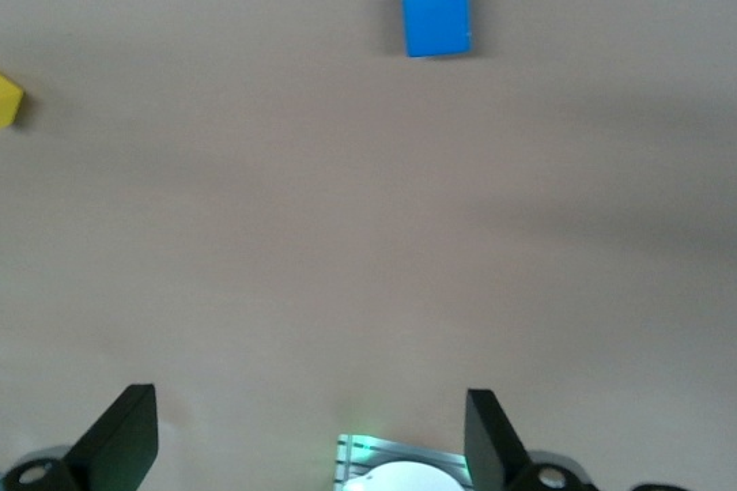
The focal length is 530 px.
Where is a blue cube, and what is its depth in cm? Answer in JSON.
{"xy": [437, 12], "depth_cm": 41.6}
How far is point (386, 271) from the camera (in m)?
0.578
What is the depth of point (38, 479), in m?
0.103
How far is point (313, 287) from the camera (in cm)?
60.4
